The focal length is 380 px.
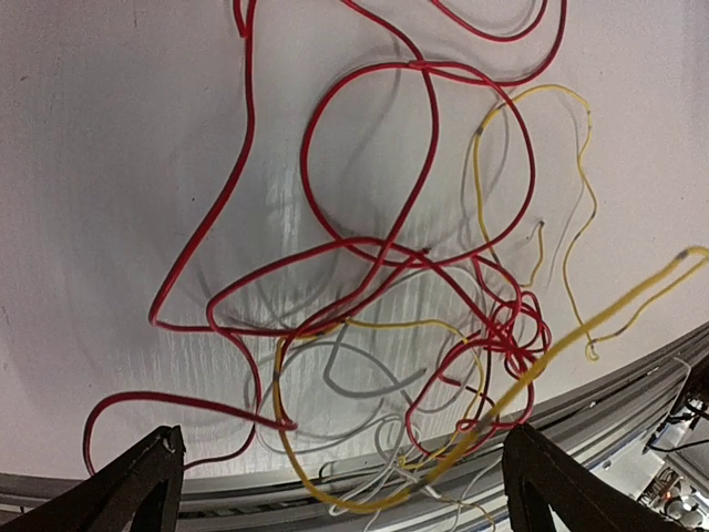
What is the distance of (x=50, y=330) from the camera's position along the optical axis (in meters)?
0.10

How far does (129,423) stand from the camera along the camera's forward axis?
0.395 ft

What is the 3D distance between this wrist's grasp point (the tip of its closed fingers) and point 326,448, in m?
0.07

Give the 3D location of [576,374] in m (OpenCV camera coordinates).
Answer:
(0.156, 0.076, 0.212)

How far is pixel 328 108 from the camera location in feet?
0.35

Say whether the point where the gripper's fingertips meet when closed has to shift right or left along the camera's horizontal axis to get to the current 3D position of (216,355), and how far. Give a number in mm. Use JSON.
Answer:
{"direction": "left", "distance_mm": 44}

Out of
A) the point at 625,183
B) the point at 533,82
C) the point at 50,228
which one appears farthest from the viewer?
the point at 625,183

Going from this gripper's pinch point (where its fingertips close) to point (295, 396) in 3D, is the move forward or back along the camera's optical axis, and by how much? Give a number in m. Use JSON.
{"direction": "forward", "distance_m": 0.047}

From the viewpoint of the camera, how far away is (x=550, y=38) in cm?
12.1

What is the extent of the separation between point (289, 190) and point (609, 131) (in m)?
0.16

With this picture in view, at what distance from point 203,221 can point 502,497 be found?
10.53 inches

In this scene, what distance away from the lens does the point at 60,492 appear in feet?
0.40

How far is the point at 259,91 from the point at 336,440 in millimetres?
143

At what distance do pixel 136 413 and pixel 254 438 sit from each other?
0.05 m

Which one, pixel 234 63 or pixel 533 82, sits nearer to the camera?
pixel 234 63

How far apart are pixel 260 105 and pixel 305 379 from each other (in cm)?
9.8

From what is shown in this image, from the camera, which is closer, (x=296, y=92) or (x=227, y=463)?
(x=296, y=92)

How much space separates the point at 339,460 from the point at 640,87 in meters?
0.25

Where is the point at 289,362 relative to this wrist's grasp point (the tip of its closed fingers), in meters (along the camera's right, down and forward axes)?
(-0.020, -0.015, 0.040)

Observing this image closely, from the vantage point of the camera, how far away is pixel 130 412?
0.391 ft

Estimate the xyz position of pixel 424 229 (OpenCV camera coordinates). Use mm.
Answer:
(29, -11, 132)

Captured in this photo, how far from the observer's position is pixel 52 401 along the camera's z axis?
107 millimetres

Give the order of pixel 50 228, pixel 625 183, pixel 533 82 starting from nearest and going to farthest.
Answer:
pixel 50 228, pixel 533 82, pixel 625 183

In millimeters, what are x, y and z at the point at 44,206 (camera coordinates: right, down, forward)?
(-89, -16, 87)

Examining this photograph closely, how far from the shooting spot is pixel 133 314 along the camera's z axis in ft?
0.35

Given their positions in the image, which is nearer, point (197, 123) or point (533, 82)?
point (197, 123)

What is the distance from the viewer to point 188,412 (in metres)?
0.13
